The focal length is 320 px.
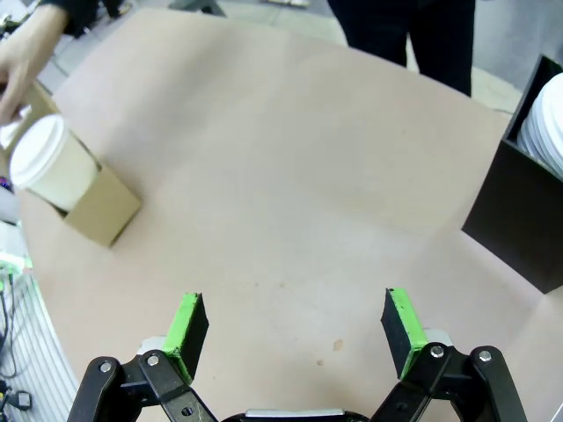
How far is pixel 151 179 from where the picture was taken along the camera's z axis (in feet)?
1.392

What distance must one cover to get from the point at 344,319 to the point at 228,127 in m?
0.285

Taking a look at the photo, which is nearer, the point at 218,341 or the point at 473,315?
the point at 473,315

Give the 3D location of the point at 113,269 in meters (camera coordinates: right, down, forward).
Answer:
(-0.223, 0.069, 0.383)

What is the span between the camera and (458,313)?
247 millimetres

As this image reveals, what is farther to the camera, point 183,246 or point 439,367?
point 183,246

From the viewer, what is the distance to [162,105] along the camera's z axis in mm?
491

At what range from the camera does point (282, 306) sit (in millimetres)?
301

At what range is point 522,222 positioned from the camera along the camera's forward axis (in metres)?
0.188

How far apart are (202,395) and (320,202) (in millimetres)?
235

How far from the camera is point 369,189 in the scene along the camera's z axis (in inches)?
12.64

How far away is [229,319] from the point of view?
31.1cm

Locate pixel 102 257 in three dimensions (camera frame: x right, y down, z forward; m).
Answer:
(-0.250, 0.055, 0.399)

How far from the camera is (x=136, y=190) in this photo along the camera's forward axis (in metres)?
0.426

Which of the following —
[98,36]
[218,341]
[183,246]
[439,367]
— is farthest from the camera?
[98,36]

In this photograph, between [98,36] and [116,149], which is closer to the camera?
[116,149]

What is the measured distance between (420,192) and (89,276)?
17.21 inches

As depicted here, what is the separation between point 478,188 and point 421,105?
123mm

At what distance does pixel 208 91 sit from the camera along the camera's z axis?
1.521ft

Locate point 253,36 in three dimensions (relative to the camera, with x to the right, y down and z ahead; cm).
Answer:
(-4.8, -31.3, 49.4)

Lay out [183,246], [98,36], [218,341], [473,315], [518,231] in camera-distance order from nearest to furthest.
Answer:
1. [518,231]
2. [473,315]
3. [218,341]
4. [183,246]
5. [98,36]

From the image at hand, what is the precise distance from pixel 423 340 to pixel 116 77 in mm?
744

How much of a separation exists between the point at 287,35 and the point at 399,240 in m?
0.380
